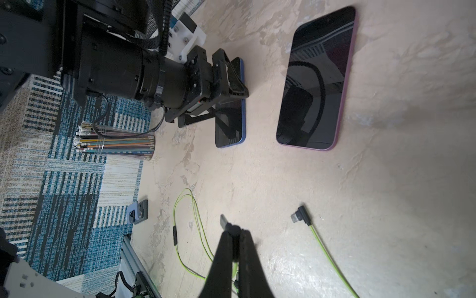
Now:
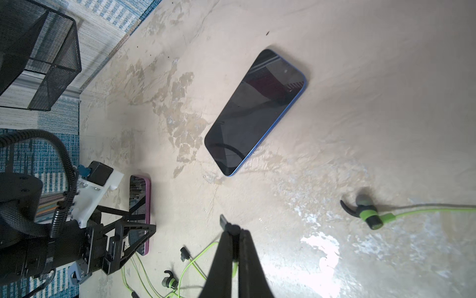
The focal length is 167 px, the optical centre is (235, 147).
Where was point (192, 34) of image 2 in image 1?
out of view
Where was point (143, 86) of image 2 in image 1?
[249, 16]
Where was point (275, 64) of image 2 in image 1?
out of view
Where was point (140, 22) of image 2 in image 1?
out of view
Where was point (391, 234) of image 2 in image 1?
out of view
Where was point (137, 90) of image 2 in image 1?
[238, 23]
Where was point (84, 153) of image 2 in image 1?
hidden
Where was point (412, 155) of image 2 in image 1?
out of view
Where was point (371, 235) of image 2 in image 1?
out of view
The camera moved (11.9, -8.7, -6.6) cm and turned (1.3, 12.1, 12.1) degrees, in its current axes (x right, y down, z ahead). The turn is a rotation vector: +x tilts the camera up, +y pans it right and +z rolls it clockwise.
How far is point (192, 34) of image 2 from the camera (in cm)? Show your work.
Match in image 1: out of view, so can't triangulate
Depth ≈ 29.0 cm
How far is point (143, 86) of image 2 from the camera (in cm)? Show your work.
Match in image 1: (249, 16)
Lens distortion: small, but non-square pixels can throw off triangulation
Depth ≈ 37.7 cm
